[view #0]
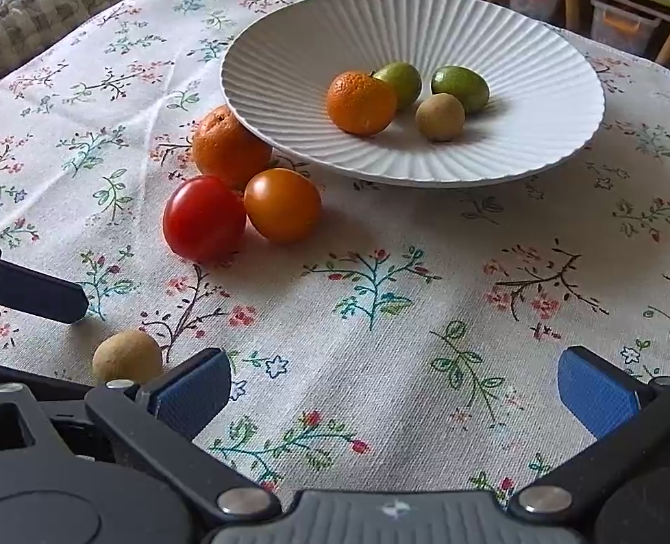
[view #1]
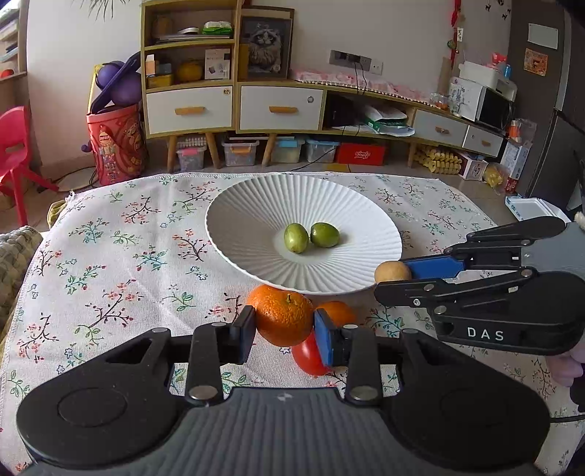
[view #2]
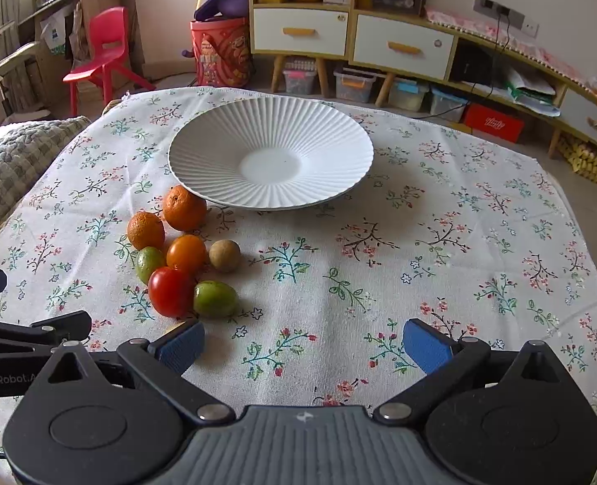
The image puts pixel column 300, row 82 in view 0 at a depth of 27.5 cm.
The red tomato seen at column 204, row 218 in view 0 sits 20.7 cm from the camera.
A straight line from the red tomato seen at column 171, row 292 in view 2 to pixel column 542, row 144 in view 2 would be 162.3 cm long.
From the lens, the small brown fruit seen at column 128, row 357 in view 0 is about 17.0 cm away.
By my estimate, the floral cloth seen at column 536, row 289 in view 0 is 20.0 cm from the camera.
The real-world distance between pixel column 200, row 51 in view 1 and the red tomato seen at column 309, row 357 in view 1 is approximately 126.6 cm.
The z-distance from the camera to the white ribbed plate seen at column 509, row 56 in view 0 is 28.4 cm.
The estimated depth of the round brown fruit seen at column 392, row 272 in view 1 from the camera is 17.8 cm.
